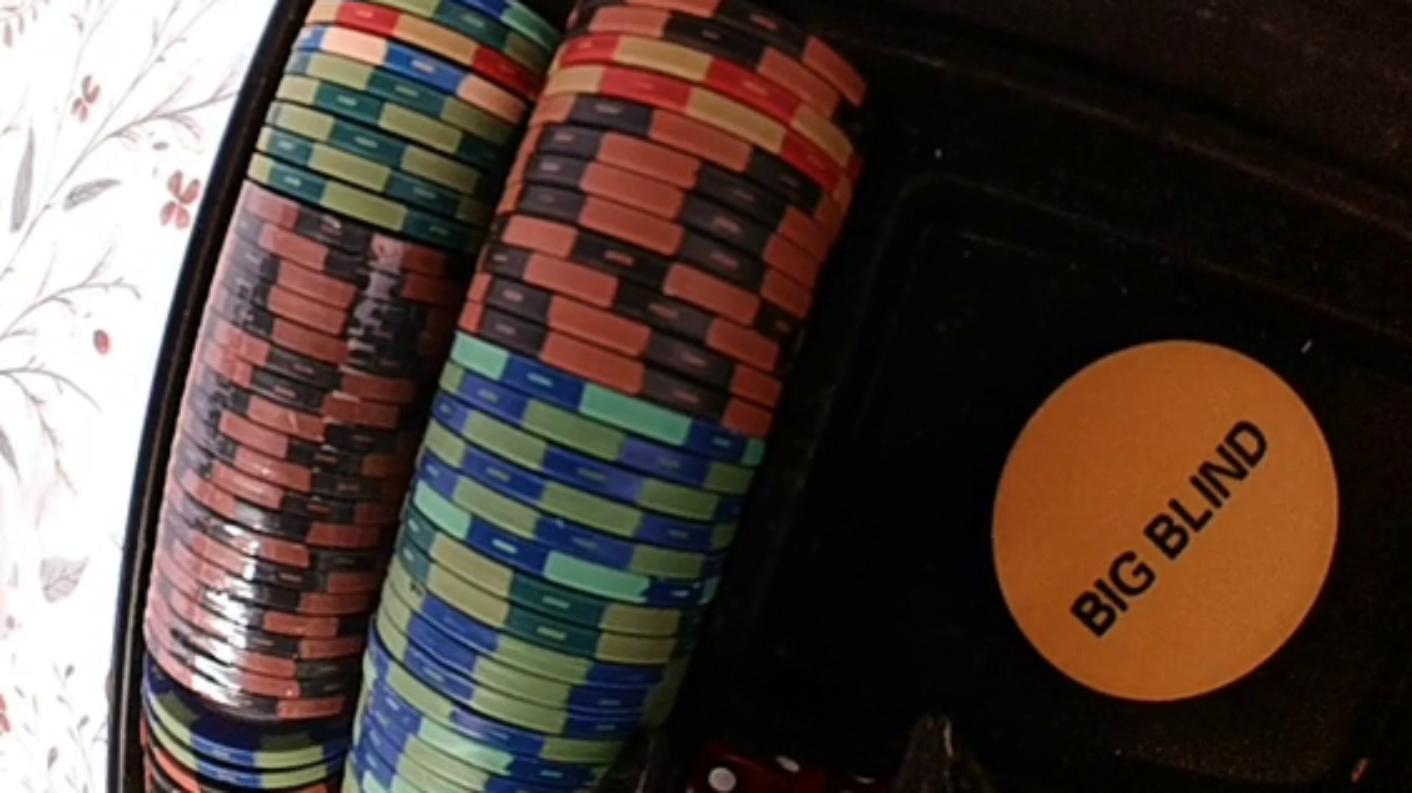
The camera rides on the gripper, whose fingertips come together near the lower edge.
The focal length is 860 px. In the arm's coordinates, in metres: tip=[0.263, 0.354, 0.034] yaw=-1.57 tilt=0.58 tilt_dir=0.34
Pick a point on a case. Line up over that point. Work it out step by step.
Case: at (1150, 126)
Spot straight below the gripper: (797, 754)
Gap right in the picture ≈ 0.041 m
Gap up in the picture ≈ 0.070 m
Picture right, in the arm's axes = (cos(yaw), sin(yaw)) = (cos(-1.57), sin(-1.57)) = (0.001, -1.000)
Picture up, in the arm's axes = (-sin(yaw), cos(yaw)) = (1.000, 0.001)
Move = gap right * picture right + gap up * picture up = 0.041 * (0.001, -1.000) + 0.070 * (1.000, 0.001) = (0.070, -0.041) m
New position = tip + move = (0.263, 0.354) + (0.070, -0.041) = (0.333, 0.313) m
Length of the move = sqrt(0.070^2 + (-0.041)^2) = 0.081 m
Already lined up (within 0.02 m)? 0.081 >= 0.02, so no
